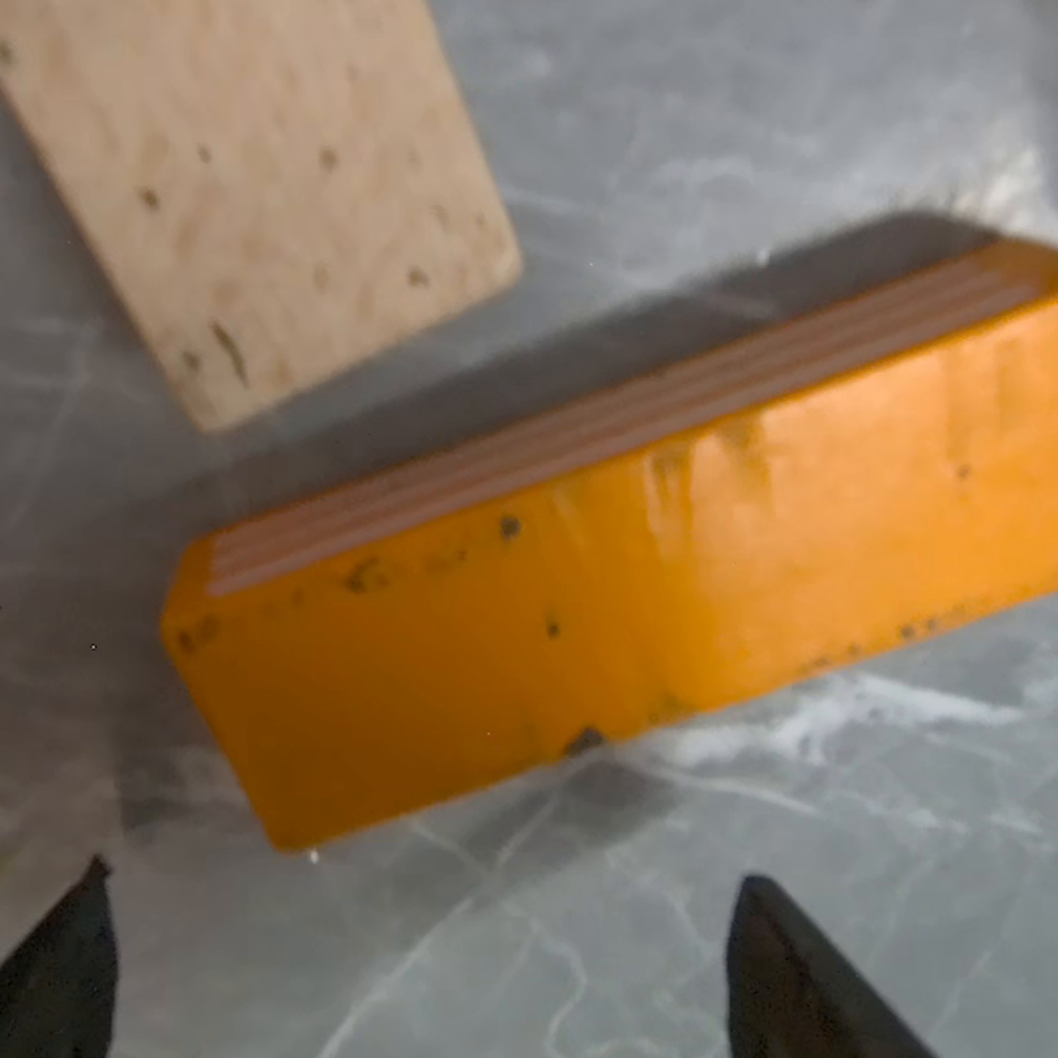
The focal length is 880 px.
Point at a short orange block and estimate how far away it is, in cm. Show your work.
Pixel: (870, 474)
Edges: (617, 388), (734, 701)
Apparent span = √((734 − 617)² + (701 − 388)²) = 334 px
Real span ≈ 3.1 cm
Depth = focal length × real span ÷ apparent span = 880 × 3.1 ÷ 334 = 8.2 cm
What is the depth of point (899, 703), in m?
0.10
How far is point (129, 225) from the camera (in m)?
0.06
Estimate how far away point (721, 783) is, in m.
0.11
